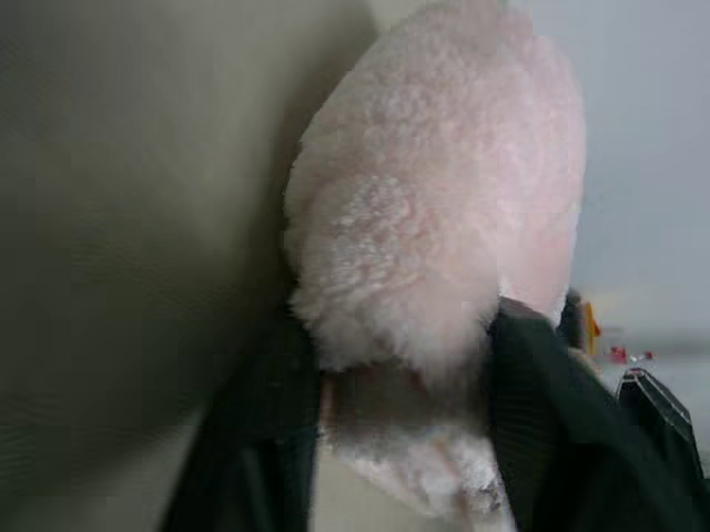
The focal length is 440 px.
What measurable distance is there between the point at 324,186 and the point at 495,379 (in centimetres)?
4.7

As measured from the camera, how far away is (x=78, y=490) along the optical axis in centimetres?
6.3

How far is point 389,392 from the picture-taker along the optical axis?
74 mm

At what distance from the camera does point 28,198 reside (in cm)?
6.0

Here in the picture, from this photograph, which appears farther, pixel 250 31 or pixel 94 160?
pixel 250 31

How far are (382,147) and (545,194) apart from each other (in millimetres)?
50

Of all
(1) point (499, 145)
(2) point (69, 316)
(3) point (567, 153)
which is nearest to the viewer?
(2) point (69, 316)

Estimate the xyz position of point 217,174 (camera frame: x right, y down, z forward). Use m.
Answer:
(-0.026, -0.018, 0.082)

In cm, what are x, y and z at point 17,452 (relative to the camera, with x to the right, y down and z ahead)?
(-4.6, 2.5, 5.8)

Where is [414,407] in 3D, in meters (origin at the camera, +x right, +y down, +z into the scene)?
(0.010, 0.024, 0.074)

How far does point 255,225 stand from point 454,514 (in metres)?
0.083

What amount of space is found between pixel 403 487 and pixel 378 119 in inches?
3.03

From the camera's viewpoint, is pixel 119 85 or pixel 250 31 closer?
pixel 119 85

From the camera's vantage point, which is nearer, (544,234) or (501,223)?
(501,223)

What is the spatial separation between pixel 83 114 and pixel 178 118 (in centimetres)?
1.5

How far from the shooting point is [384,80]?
0.293 feet

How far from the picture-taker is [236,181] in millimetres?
85

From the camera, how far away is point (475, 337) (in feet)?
0.243

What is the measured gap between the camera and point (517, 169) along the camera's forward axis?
0.294 ft

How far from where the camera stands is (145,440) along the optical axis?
0.229ft

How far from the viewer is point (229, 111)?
8.6 cm

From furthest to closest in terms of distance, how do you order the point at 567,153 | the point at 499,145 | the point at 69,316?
1. the point at 567,153
2. the point at 499,145
3. the point at 69,316

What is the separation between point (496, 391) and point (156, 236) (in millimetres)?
64
